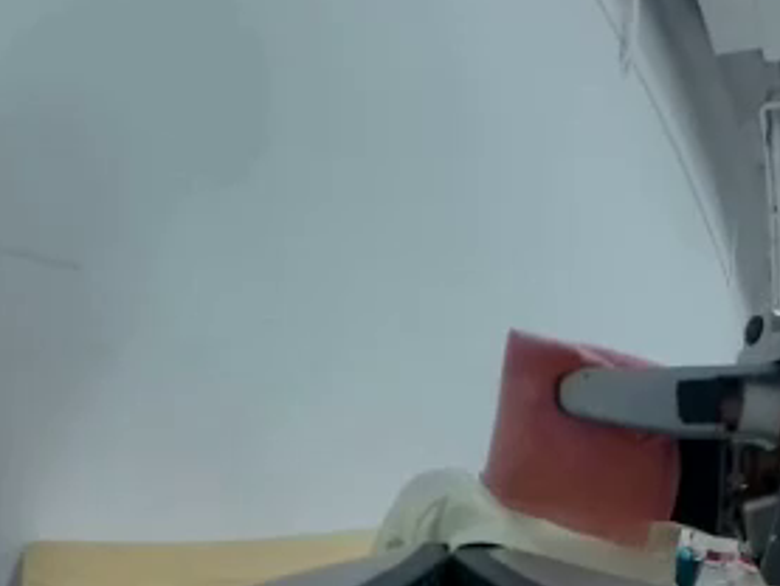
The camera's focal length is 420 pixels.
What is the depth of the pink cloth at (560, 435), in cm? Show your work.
True size ≈ 9.5 cm
Endpoints: (497, 423), (677, 459)
Size in the image = √((677 - 497)² + (459 - 423)²) = 184 px
Depth = focal length × true size / size in the image = 420 × 9.5 / 184 = 21.7 cm
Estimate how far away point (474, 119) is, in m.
0.679
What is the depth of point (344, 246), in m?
0.512
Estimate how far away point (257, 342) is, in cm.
43.8
